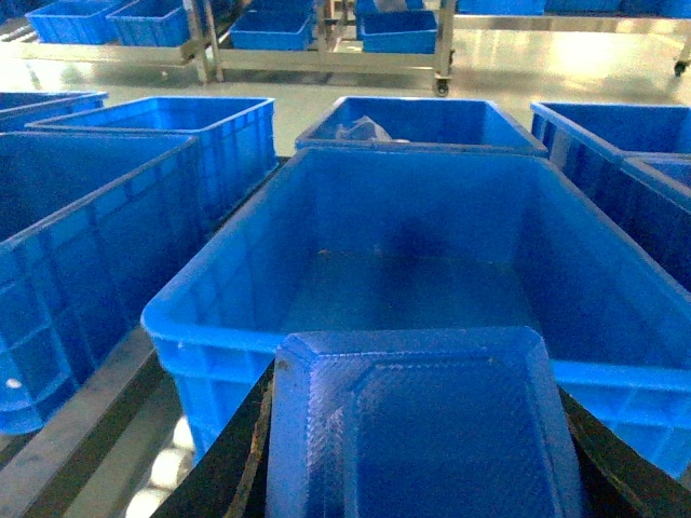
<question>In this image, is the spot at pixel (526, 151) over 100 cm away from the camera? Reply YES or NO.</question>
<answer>NO</answer>
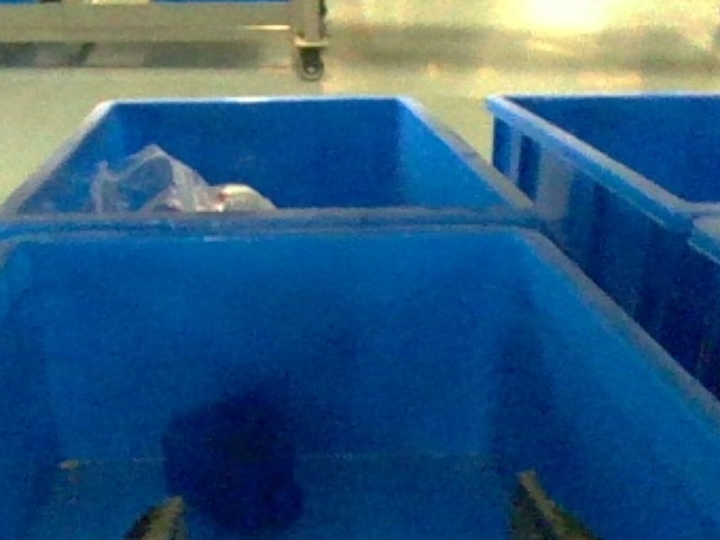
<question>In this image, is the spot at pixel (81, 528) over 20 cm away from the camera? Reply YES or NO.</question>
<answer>YES</answer>
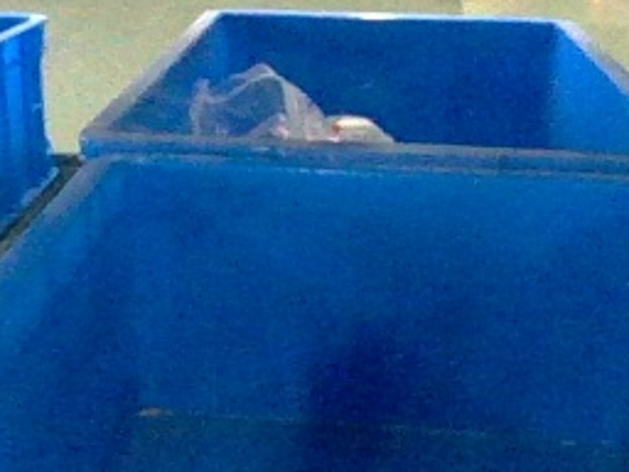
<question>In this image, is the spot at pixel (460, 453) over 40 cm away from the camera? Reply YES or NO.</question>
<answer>YES</answer>
